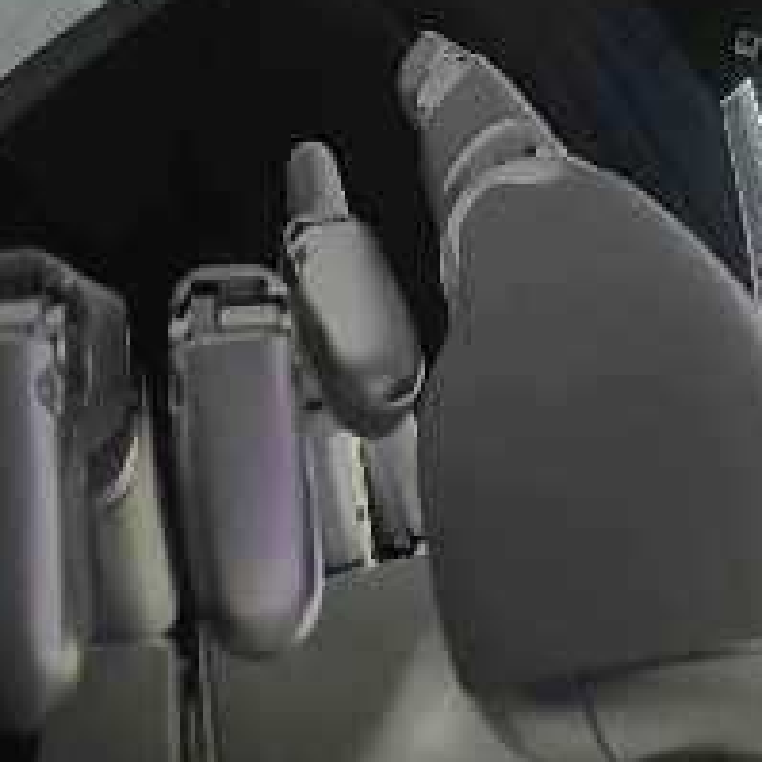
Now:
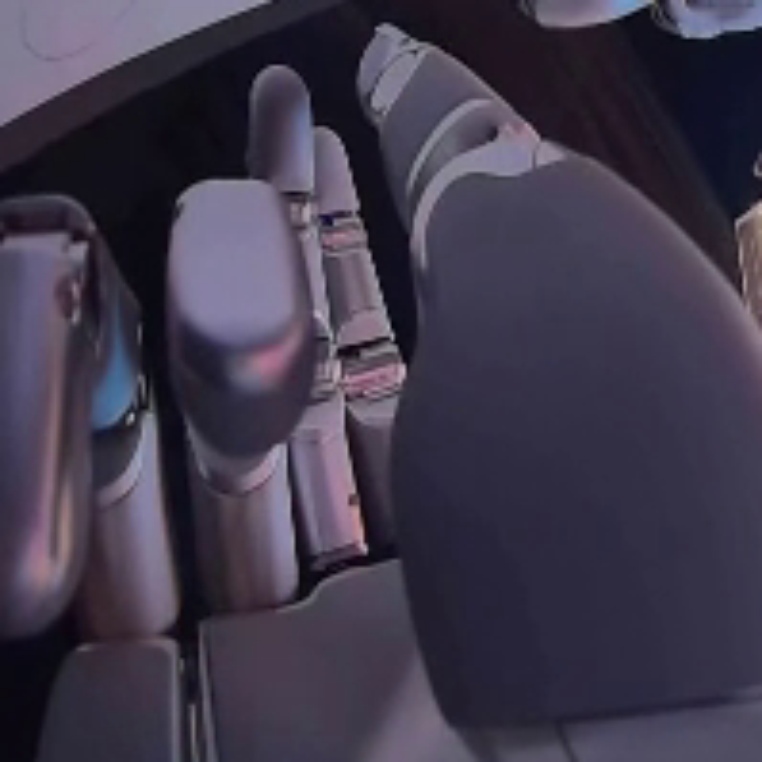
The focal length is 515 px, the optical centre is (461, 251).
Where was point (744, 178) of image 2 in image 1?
[727, 57]
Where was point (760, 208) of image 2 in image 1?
[744, 86]
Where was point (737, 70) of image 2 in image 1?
out of view
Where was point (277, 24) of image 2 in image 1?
out of view
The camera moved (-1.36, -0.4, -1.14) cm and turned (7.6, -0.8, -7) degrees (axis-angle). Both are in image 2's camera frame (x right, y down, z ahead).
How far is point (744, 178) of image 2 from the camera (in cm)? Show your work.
Same point in image 1: (727, 57)
Lens distortion: too large to triangulate
Depth by eye ≈ 312.1 cm
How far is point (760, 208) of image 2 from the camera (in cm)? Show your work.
Same point in image 1: (744, 86)
Lens distortion: too large to triangulate
Depth by eye ≈ 320.6 cm
